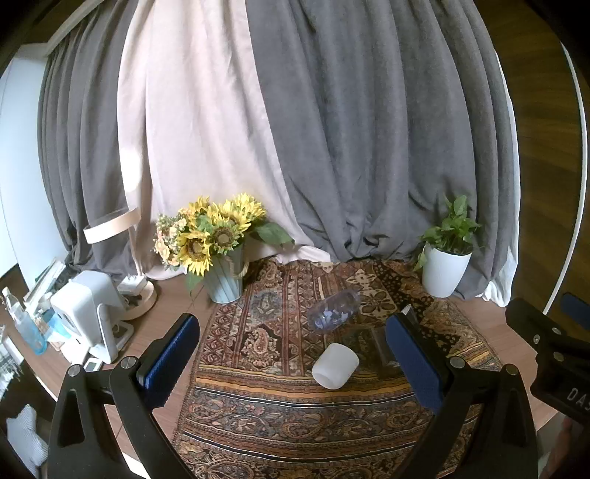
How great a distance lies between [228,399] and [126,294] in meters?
0.46

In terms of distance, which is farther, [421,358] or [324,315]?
[324,315]

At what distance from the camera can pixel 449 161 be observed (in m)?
0.44

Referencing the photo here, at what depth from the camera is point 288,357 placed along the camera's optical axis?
0.42 metres

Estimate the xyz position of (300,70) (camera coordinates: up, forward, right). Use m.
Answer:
(0.407, 0.397, 0.018)

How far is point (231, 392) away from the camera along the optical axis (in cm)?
34.5

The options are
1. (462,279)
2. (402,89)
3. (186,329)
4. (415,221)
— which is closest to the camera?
(186,329)

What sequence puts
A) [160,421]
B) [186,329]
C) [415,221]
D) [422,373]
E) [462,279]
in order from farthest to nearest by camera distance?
[415,221] > [462,279] > [160,421] > [186,329] > [422,373]

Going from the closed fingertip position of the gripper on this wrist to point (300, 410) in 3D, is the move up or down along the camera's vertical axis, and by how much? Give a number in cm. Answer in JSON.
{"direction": "down", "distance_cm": 23.8}

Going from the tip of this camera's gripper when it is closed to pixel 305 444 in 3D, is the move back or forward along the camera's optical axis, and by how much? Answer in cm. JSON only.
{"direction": "forward", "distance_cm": 12.3}

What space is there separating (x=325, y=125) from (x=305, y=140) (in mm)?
67

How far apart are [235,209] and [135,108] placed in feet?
1.55

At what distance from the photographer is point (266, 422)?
0.961 feet

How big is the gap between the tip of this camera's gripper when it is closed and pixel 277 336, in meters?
0.38

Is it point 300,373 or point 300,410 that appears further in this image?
point 300,373

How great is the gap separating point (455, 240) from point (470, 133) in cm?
28.3

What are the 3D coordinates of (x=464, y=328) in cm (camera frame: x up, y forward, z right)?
(-19.4, 41.7, 42.3)

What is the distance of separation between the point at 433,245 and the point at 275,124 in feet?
1.70

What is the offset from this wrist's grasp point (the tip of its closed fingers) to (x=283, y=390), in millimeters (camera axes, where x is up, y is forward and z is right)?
(-220, 223, -17)

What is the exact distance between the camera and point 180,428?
262mm

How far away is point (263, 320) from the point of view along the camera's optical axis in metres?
0.53

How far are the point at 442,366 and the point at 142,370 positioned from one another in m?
0.11

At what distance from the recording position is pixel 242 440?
0.26m

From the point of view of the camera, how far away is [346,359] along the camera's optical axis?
0.35 metres

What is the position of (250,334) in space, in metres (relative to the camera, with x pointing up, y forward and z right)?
(-0.193, 0.487, -0.095)

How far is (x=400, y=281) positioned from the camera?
623mm
